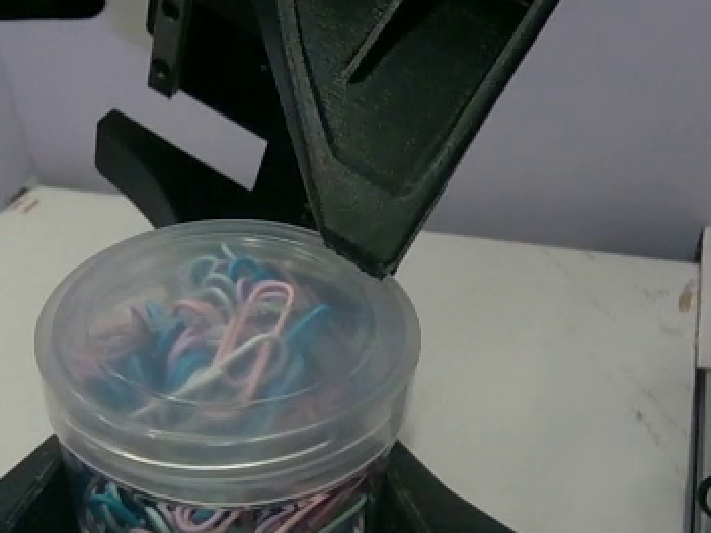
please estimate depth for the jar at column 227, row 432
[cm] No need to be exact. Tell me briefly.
Roughly 10 cm.
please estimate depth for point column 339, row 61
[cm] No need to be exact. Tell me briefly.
Roughly 14 cm.
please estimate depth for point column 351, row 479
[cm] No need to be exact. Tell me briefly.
Roughly 11 cm.
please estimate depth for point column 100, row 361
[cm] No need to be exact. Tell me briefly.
Roughly 11 cm.
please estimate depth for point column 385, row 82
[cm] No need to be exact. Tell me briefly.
Roughly 14 cm.
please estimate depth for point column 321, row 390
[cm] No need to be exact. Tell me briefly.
Roughly 10 cm.
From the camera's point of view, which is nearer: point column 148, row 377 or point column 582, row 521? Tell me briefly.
Point column 148, row 377 is closer to the camera.
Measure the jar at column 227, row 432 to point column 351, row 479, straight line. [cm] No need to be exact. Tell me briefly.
Estimated: 2 cm.
